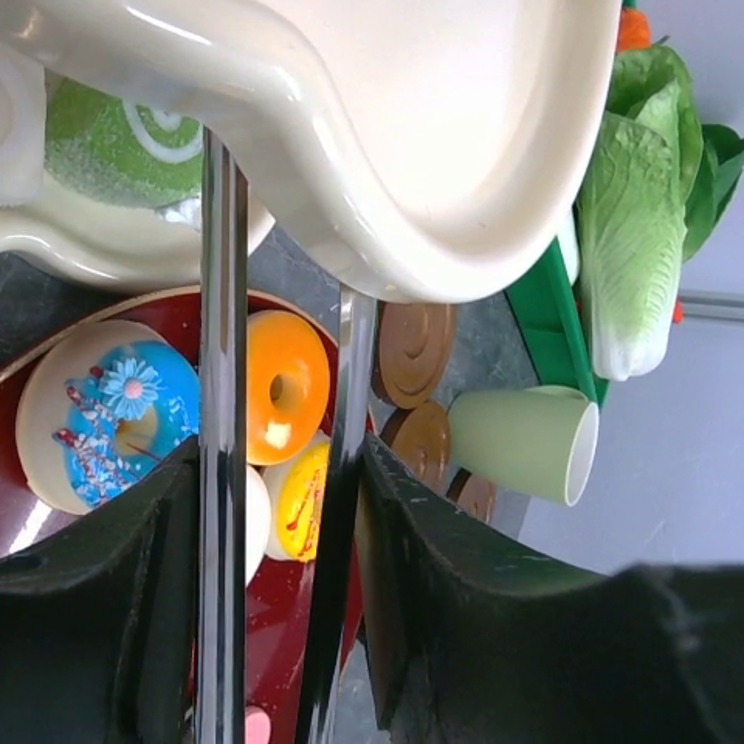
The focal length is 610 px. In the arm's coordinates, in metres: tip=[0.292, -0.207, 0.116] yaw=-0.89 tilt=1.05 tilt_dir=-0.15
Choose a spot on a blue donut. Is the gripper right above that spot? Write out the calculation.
Blue donut: at (143, 386)
Where the gripper would land: (110, 405)
Offset right in the picture ≈ 0.012 m
Offset up in the picture ≈ 0.004 m
Picture right, in the arm's axes = (cos(yaw), sin(yaw)) = (cos(-0.89), sin(-0.89)) = (0.629, -0.777)
Picture up, in the arm's axes = (-sin(yaw), cos(yaw)) = (0.777, 0.629)
Move = offset right · picture right + offset up · picture up = 0.012 · (0.629, -0.777) + 0.004 · (0.777, 0.629) = (0.011, -0.007) m
New position = tip + move = (0.292, -0.207) + (0.011, -0.007) = (0.303, -0.214) m
Distance to move = √(0.011² + (-0.007)²) = 0.013 m
Lined up (within 0.02 m)? 0.013 < 0.02, so yes
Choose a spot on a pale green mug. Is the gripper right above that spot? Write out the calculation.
Pale green mug: at (529, 440)
Where the gripper would land: (110, 405)
Offset right in the picture ≈ 0.332 m
Offset up in the picture ≈ -0.099 m
Picture right, in the arm's axes = (cos(yaw), sin(yaw)) = (cos(-0.89), sin(-0.89)) = (0.629, -0.777)
Picture up, in the arm's axes = (-sin(yaw), cos(yaw)) = (0.777, 0.629)
Move = offset right · picture right + offset up · picture up = 0.332 · (0.629, -0.777) + (-0.099) · (0.777, 0.629) = (0.132, -0.320) m
New position = tip + move = (0.292, -0.207) + (0.132, -0.320) = (0.424, -0.527) m
Distance to move = √(0.132² + (-0.320)²) = 0.346 m
Lined up (within 0.02 m)? 0.346 ≥ 0.02, so no
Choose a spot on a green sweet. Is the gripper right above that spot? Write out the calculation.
Green sweet: at (115, 151)
Where the gripper would land: (110, 405)
Offset right in the picture ≈ 0.009 m
Offset up in the picture ≈ 0.076 m
Picture right, in the arm's axes = (cos(yaw), sin(yaw)) = (cos(-0.89), sin(-0.89)) = (0.629, -0.777)
Picture up, in the arm's axes = (-sin(yaw), cos(yaw)) = (0.777, 0.629)
Move = offset right · picture right + offset up · picture up = 0.009 · (0.629, -0.777) + 0.076 · (0.777, 0.629) = (0.065, 0.041) m
New position = tip + move = (0.292, -0.207) + (0.065, 0.041) = (0.357, -0.166) m
Distance to move = √(0.065² + 0.041²) = 0.077 m
Lined up (within 0.02 m)? 0.077 ≥ 0.02, so no
